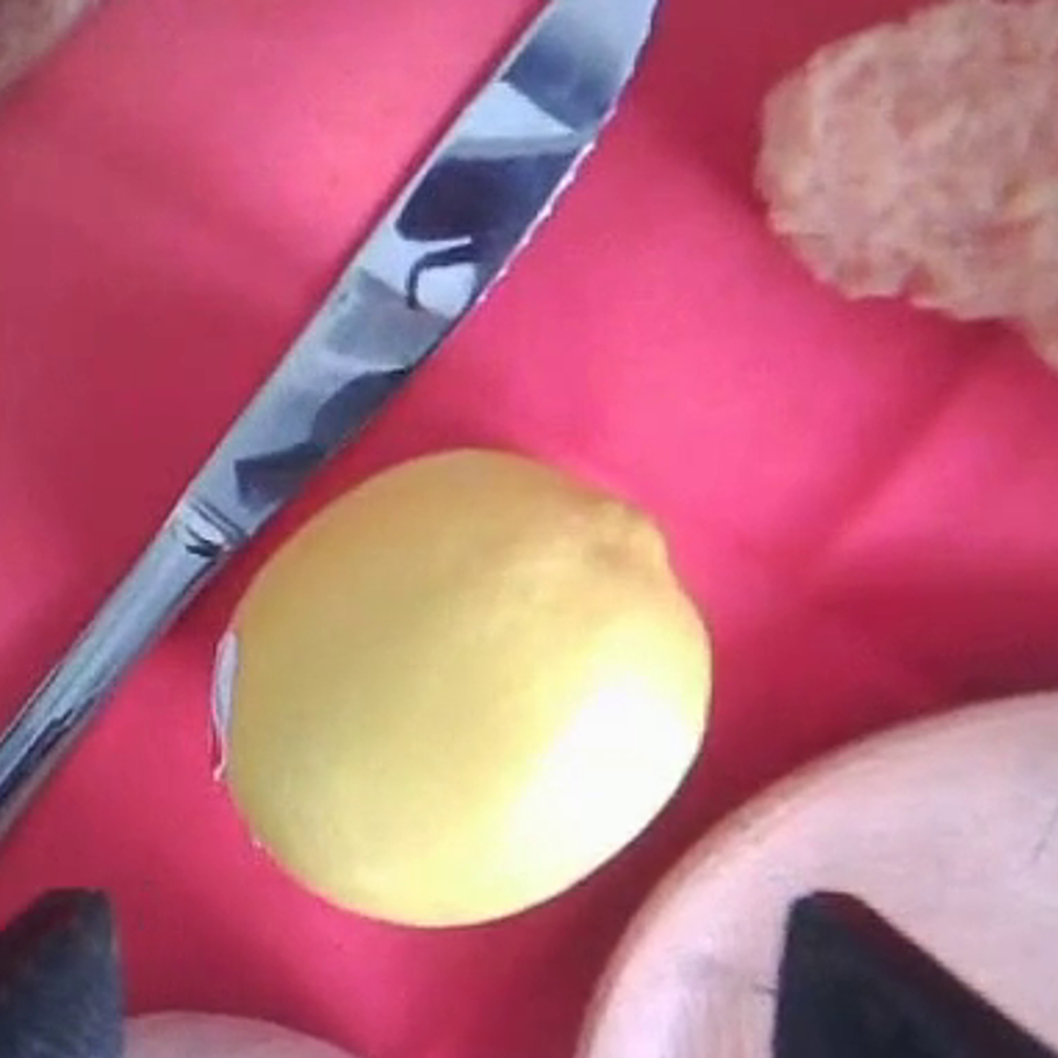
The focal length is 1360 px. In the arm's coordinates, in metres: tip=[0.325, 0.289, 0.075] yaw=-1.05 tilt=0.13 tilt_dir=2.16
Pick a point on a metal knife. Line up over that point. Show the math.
Metal knife: at (488, 181)
Going straight down, the gripper lands at: (492, 799)
Offset right in the image ≈ -0.007 m
Offset up in the image ≈ 0.063 m
Image right, in the arm's axes = (cos(yaw), sin(yaw)) = (cos(-1.05), sin(-1.05)) = (0.498, -0.867)
Image up, in the arm's axes = (-sin(yaw), cos(yaw)) = (0.867, 0.498)
Move = offset right * image right + offset up * image up = -0.007 * (0.498, -0.867) + 0.063 * (0.867, 0.498) = (0.051, 0.037) m
Goal = tip + move = (0.325, 0.289) + (0.051, 0.037) = (0.376, 0.326) m
Distance to move = sqrt(0.051^2 + 0.037^2) = 0.063 m
Lined up to begin with (within 0.02 m)? 0.063 >= 0.02, so no
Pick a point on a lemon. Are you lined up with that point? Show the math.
Lemon: at (463, 671)
Going straight down, the gripper lands at: (492, 799)
Offset right in the image ≈ -0.004 m
Offset up in the image ≈ 0.014 m
Image right, in the arm's axes = (cos(yaw), sin(yaw)) = (cos(-1.05), sin(-1.05)) = (0.498, -0.867)
Image up, in the arm's axes = (-sin(yaw), cos(yaw)) = (0.867, 0.498)
Move = offset right * image right + offset up * image up = -0.004 * (0.498, -0.867) + 0.014 * (0.867, 0.498) = (0.010, 0.010) m
Goal = tip + move = (0.325, 0.289) + (0.010, 0.010) = (0.335, 0.299) m
Distance to move = sqrt(0.010^2 + 0.010^2) = 0.014 m
Lined up (within 0.02 m)? 0.014 < 0.02, so yes
